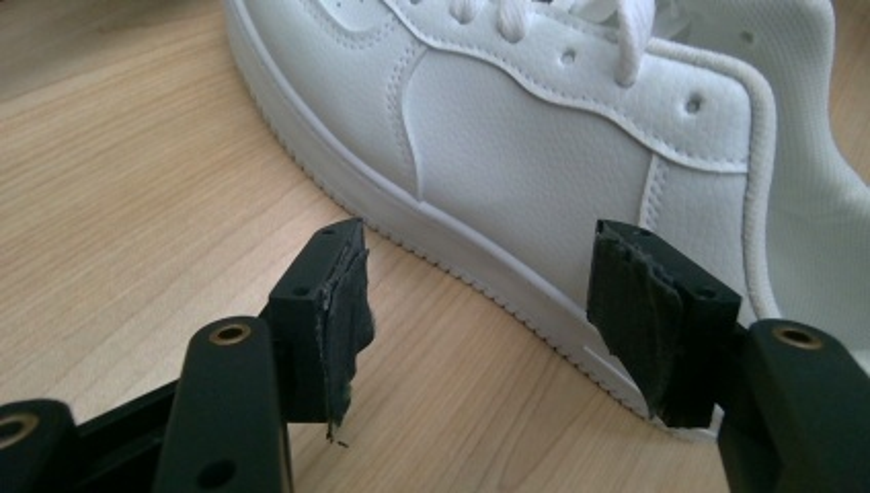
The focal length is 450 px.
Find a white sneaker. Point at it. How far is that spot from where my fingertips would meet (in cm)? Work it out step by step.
Where the fingertips would meet: pixel (474, 254), depth ≈ 11.2 cm
White sneaker: pixel (493, 122), depth ≈ 12.5 cm
Forward = object depth - fingertip depth = 12.5 - 11.2 = 1.3 cm
Right of the fingertips ≈ 0.6 cm
Down from the fingertips ≈ -3.7 cm
Total distance = √(forward² + right² + down²) = √(1.3² + 0.6² + (-3.7)²) = 4.0 cm
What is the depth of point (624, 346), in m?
0.089
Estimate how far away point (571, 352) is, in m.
0.162
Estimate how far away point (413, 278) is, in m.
0.167
